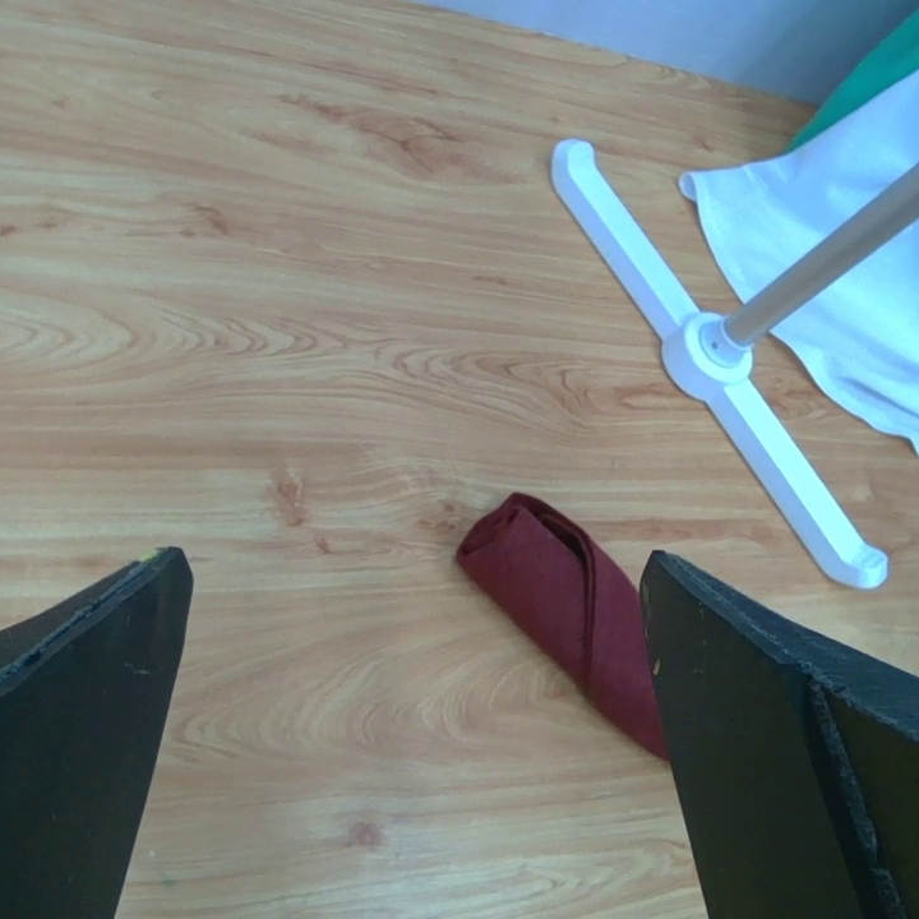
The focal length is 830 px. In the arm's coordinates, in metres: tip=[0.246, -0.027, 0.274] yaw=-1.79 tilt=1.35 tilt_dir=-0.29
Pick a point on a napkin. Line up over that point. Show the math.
Napkin: pixel (568, 613)
Where the gripper would land: (216, 757)
Error right in the image ≈ 0.169 m
Error up in the image ≈ 0.079 m
Image right, in the arm's axes = (cos(yaw), sin(yaw)) = (cos(-1.79), sin(-1.79)) = (-0.217, -0.976)
Image up, in the arm's axes = (-sin(yaw), cos(yaw)) = (0.976, -0.217)
Move = error right × image right + error up × image up = 0.169 × (-0.217, -0.976) + 0.079 × (0.976, -0.217) = (0.040, -0.182) m
Target = tip + move = (0.246, -0.027) + (0.040, -0.182) = (0.286, -0.209) m
Length of the move = √(0.040² + (-0.182)²) = 0.186 m
Already lined up (within 0.02 m)? 0.186 ≥ 0.02, so no
